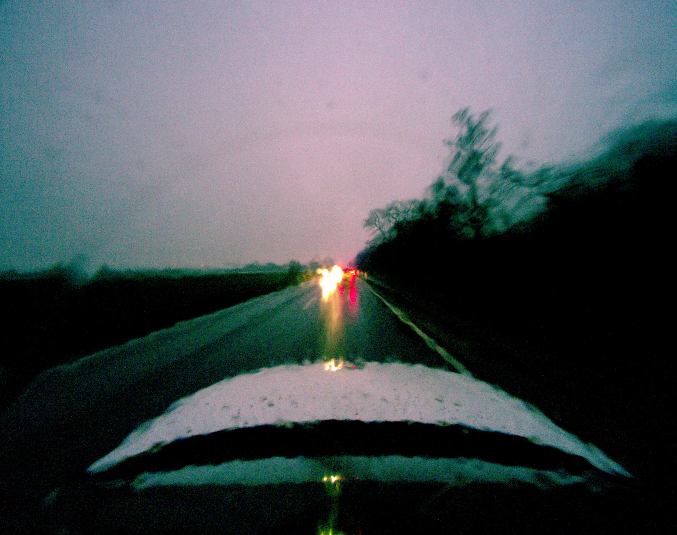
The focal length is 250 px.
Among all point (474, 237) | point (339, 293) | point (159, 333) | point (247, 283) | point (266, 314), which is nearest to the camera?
point (159, 333)

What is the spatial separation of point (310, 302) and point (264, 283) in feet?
112

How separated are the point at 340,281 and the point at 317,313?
15.5 m

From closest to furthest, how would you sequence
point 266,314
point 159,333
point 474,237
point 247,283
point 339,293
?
point 159,333
point 266,314
point 474,237
point 339,293
point 247,283

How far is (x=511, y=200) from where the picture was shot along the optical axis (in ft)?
55.8

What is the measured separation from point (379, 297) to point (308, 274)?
25.2 meters

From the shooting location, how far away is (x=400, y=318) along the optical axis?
307 inches

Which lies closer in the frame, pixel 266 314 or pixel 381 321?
pixel 381 321

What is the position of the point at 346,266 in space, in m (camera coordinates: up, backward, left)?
(-0.03, -24.13, -0.35)

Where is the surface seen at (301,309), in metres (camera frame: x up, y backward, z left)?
(-1.59, -9.27, 1.53)

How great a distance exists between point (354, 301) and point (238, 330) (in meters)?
17.6

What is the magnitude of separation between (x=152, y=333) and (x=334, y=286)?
17.4 metres

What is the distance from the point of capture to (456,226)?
17.9m

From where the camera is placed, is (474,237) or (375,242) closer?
(474,237)

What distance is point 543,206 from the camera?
10760 millimetres

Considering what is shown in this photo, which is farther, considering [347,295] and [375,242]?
[375,242]

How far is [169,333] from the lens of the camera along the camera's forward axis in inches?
282

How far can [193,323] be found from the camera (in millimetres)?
8301

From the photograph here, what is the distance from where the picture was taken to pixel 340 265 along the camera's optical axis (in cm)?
2403

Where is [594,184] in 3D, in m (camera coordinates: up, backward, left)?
(3.25, -10.21, -10.11)

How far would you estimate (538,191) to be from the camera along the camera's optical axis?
1127cm

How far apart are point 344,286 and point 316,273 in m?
26.8

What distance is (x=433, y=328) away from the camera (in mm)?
6649
